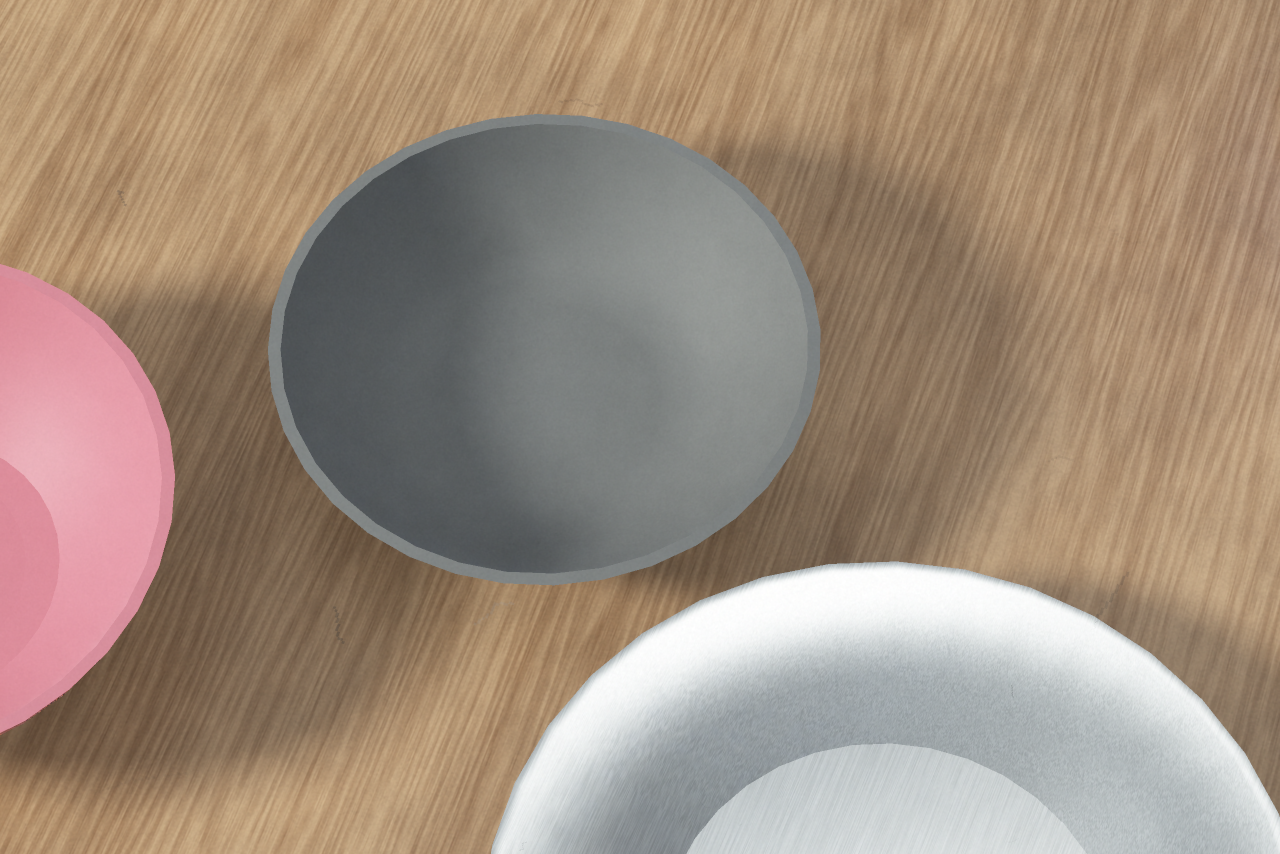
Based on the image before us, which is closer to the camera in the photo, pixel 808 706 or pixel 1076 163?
pixel 808 706

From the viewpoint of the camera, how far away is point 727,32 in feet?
2.84

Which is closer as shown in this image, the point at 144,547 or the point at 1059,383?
the point at 144,547

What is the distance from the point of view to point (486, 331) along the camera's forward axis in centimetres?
81.5

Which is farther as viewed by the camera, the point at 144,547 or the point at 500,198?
the point at 500,198

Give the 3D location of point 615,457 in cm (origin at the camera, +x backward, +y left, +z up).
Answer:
(-79.7, 0.6, -0.7)

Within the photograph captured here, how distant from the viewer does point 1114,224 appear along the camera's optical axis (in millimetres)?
837

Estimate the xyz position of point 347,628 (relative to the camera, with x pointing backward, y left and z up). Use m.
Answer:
(-0.778, 0.069, -0.047)

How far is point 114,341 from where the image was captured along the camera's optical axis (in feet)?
2.53

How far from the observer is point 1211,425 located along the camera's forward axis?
0.81 metres

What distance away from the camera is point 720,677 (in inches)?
29.81

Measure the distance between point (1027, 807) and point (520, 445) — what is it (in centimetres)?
15.0

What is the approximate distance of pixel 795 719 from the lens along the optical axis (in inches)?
29.87

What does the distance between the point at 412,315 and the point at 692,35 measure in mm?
115

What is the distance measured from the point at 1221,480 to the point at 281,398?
0.23 meters

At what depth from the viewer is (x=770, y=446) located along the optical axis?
77.3cm

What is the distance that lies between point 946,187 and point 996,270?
2.8 centimetres

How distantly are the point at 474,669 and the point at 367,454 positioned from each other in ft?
0.19

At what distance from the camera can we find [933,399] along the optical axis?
0.81 m

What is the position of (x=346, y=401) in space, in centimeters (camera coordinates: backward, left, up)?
(-79.4, 7.0, 0.6)

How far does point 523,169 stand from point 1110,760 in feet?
0.67
